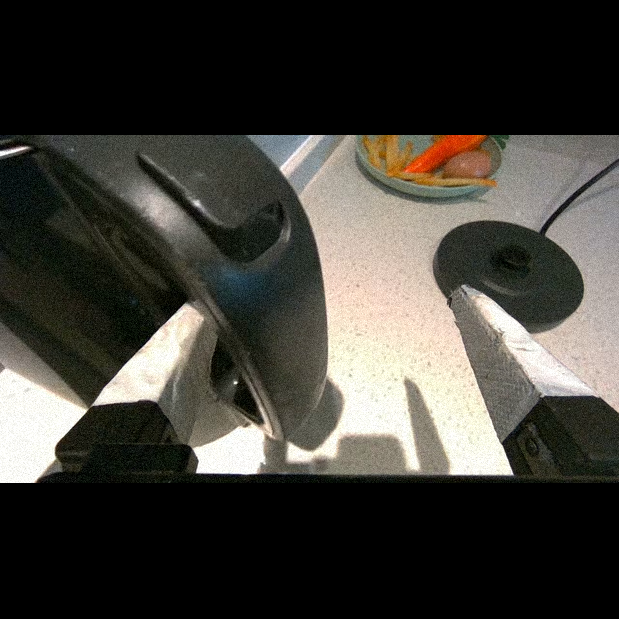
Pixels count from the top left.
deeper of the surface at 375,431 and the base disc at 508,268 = base disc at 508,268
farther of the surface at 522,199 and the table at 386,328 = surface at 522,199
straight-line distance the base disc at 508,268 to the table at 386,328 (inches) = 5.5
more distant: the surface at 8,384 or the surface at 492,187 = surface at 492,187
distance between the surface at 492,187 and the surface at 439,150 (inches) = 3.5
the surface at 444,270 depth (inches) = 12.7
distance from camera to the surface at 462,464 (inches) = 9.1
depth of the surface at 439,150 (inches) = 16.2
